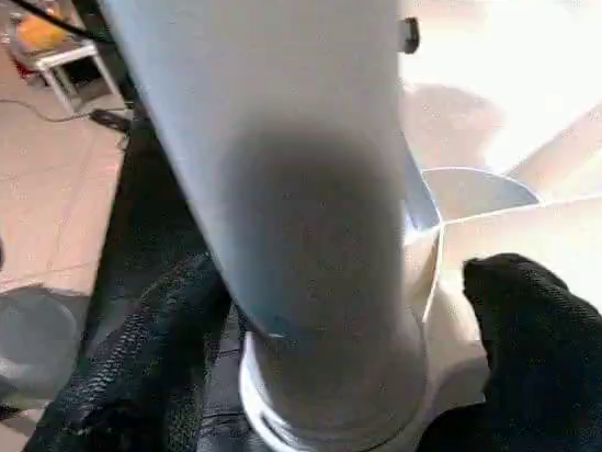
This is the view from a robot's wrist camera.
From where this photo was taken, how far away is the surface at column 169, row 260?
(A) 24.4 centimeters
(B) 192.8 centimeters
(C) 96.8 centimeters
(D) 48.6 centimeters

A

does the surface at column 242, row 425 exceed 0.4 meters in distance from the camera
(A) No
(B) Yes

A

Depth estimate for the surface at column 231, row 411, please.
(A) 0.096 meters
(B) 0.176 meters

B

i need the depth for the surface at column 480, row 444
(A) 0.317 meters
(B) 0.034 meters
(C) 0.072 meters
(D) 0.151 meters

D

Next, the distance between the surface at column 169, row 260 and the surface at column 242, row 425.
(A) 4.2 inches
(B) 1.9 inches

A

